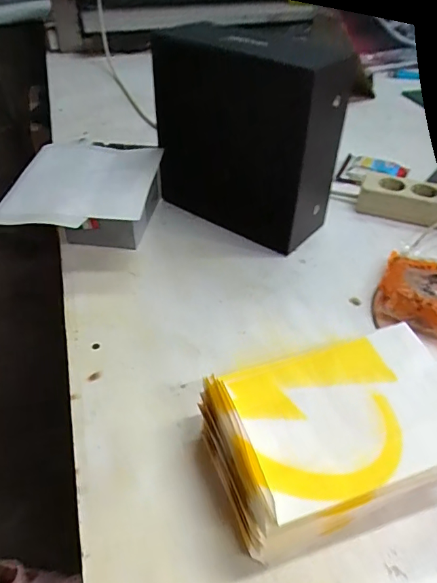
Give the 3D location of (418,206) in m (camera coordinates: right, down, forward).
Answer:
(0.272, -0.115, 0.622)

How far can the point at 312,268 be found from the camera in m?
0.576

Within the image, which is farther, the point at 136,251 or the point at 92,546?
the point at 136,251

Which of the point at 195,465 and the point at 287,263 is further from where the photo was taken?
the point at 287,263

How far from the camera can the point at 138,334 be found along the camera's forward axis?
49.5 cm

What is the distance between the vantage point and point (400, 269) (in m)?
0.529

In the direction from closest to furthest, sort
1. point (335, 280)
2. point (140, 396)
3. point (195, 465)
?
point (195, 465) < point (140, 396) < point (335, 280)

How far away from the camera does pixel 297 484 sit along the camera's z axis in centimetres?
29.9

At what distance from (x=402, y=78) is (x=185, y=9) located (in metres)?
0.522

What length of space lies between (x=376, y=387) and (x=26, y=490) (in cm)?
109.7

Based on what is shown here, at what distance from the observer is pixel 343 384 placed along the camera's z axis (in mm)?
358

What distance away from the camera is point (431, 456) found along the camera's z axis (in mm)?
310

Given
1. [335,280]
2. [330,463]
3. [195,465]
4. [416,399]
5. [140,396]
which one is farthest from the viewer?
[335,280]

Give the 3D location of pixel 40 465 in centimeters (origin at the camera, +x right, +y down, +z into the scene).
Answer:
(-47.1, 46.0, 120.6)

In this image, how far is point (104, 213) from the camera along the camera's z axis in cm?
52.0

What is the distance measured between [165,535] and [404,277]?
1.177 ft

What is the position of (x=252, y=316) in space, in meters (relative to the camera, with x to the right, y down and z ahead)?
(0.038, 0.028, 0.510)

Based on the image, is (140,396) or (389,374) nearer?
(389,374)

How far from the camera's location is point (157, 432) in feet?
1.331

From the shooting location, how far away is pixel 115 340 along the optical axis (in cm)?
49.0

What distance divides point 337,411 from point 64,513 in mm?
976

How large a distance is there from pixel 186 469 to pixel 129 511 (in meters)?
0.055

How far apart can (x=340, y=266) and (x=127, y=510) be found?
1.211 ft
